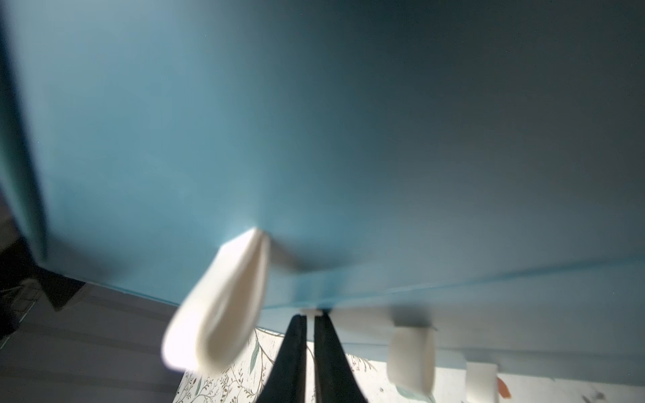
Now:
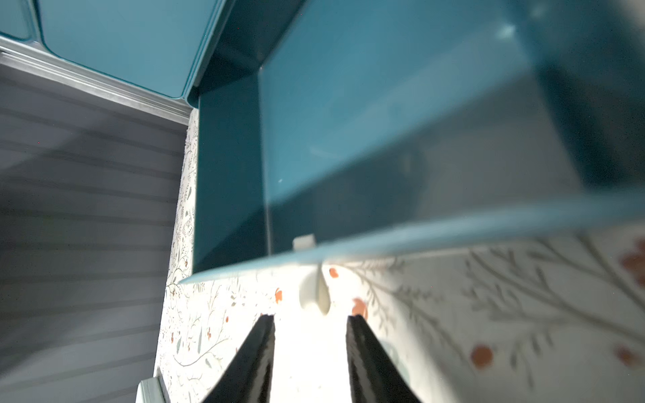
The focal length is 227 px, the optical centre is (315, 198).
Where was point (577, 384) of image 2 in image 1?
out of view
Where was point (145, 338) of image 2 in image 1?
out of view
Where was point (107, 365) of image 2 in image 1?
out of view
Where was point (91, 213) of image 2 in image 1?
[125, 302]
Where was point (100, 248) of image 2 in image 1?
[116, 345]
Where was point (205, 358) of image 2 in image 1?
out of view
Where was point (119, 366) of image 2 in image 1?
out of view
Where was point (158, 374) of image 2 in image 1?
out of view
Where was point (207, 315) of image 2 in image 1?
out of view
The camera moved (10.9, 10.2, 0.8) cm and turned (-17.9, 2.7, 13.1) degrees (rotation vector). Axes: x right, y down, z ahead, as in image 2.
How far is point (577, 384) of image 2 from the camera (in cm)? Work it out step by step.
Same point in image 1: out of view, so can't triangulate
Estimated depth ≈ 6.2 cm
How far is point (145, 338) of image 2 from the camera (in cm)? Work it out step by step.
Same point in image 1: out of view, so can't triangulate
Estimated depth ≈ 50.7 cm
